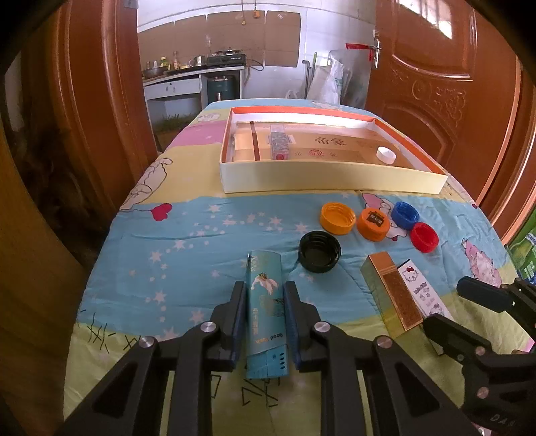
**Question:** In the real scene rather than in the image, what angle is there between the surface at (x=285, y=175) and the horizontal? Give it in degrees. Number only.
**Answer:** 89

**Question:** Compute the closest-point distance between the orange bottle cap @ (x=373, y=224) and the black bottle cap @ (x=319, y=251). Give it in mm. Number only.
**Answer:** 33

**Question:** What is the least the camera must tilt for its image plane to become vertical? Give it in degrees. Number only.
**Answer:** 44

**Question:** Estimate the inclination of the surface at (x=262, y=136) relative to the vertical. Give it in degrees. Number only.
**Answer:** 89

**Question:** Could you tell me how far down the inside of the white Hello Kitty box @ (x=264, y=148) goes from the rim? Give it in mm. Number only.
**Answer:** 26

